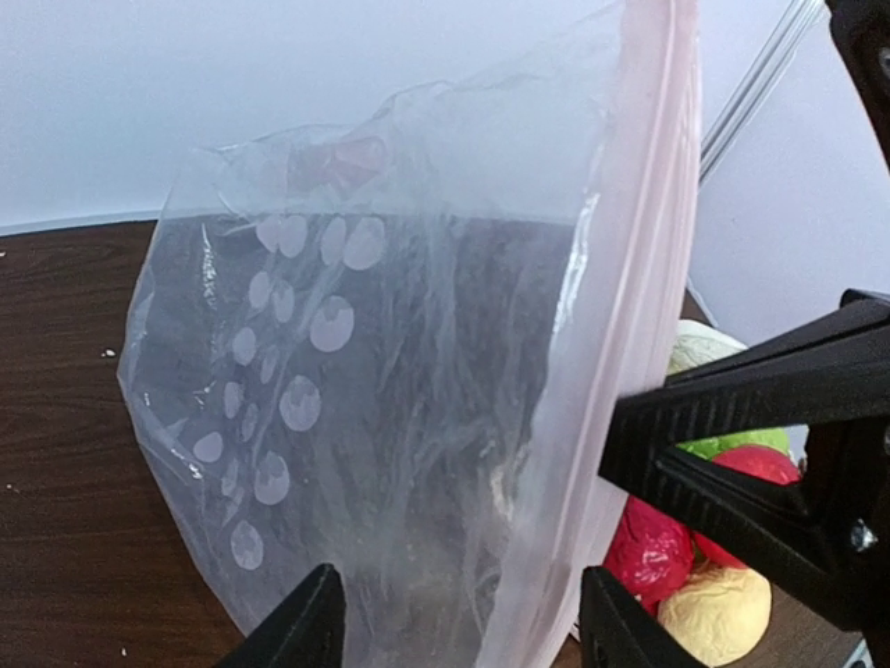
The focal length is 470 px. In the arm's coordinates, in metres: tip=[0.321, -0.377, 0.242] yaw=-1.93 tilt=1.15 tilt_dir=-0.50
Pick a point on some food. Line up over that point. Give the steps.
Food: pixel (718, 615)
Spot straight below the gripper: (350, 644)
Gap right in the image ≈ 0.190 m
Gap up in the image ≈ 0.001 m
Image right, in the arm's axes = (cos(yaw), sin(yaw)) = (cos(-1.93), sin(-1.93)) = (-0.352, -0.936)
Image up, in the arm's axes = (-sin(yaw), cos(yaw)) = (0.936, -0.352)
Move = gap right × image right + gap up × image up = 0.190 × (-0.352, -0.936) + 0.001 × (0.936, -0.352) = (-0.066, -0.178) m
New position = tip + move = (0.321, -0.377) + (-0.066, -0.178) = (0.255, -0.555) m
Distance to move = √((-0.066)² + (-0.178)²) = 0.190 m
Lined up to begin with (within 0.02 m)? 0.190 ≥ 0.02, so no
